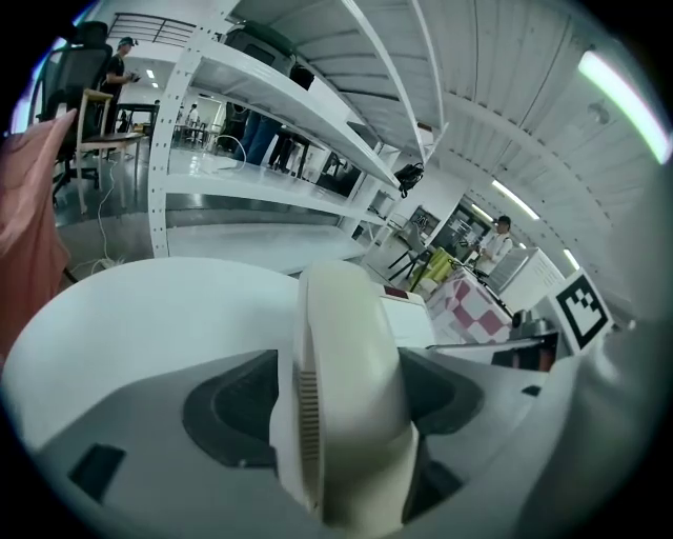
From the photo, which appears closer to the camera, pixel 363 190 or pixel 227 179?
pixel 227 179

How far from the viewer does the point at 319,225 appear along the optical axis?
6.186 ft

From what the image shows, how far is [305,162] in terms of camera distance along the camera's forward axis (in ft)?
11.38

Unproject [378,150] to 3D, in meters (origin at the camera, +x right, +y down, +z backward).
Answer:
(0.492, -1.487, -1.668)

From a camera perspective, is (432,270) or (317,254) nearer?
(317,254)

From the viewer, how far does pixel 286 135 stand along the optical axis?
1485mm

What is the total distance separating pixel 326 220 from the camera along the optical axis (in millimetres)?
1965

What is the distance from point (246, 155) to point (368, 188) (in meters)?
1.43

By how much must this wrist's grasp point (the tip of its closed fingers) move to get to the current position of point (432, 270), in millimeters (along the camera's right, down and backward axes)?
(1251, -47, -1828)

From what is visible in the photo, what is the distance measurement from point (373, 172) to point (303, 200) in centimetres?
94.8

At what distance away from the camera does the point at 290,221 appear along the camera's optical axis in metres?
1.54

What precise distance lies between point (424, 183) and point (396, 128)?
13.570ft

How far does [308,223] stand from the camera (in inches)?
69.01

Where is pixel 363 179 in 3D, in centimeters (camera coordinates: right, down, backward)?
(31.8, -115.1, -185.4)

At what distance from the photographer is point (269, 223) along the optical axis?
133.2cm

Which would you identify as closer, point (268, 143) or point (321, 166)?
point (268, 143)

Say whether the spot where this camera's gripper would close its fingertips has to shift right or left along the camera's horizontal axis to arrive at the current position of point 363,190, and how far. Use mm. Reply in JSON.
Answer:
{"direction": "right", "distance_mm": 312}

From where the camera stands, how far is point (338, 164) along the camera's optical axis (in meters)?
2.37

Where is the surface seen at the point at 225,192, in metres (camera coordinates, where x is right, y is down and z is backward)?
(-0.360, -0.247, -0.414)

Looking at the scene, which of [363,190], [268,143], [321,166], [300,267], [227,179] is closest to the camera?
[227,179]

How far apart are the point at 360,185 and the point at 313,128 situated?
1.22 metres

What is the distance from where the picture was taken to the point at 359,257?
204.8cm

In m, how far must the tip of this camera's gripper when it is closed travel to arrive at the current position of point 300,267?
1.00

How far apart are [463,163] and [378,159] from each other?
4.09 metres

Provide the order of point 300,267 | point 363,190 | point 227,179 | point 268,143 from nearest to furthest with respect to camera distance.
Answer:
point 227,179, point 300,267, point 268,143, point 363,190

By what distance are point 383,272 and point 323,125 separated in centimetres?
201.4
